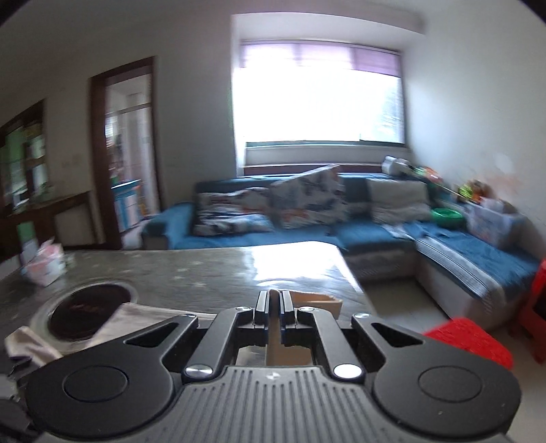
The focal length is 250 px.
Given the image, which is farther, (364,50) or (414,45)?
(364,50)

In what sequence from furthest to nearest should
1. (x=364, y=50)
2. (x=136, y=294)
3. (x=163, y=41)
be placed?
(x=364, y=50) → (x=163, y=41) → (x=136, y=294)

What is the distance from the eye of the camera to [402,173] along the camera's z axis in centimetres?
207.5

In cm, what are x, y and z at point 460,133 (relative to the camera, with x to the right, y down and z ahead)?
(166.3, -92.4, 165.4)

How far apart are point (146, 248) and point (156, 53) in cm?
181.1

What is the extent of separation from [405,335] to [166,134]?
93.52 inches

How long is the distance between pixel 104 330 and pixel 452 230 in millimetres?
2032

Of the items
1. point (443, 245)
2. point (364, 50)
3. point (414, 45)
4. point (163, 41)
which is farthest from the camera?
point (364, 50)

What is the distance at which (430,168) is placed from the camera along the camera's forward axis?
223.3 centimetres

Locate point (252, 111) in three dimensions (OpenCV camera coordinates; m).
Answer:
(-0.232, -1.406, 2.602)

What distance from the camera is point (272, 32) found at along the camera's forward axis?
6.910ft

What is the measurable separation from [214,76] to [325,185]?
135.3cm

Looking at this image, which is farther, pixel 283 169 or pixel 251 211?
pixel 283 169

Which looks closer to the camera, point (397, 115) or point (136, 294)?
point (136, 294)

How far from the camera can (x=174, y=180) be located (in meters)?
2.135

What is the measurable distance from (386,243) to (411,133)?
1.799m

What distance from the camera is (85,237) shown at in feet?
7.067

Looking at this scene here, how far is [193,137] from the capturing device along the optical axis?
2031 millimetres

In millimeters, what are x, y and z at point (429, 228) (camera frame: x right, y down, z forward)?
(1160, -67, 1630)

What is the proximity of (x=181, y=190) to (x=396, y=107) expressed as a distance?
2634 mm

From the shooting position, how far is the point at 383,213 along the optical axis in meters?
1.938

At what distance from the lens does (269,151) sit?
2643mm

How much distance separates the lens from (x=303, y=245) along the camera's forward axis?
2.338 ft
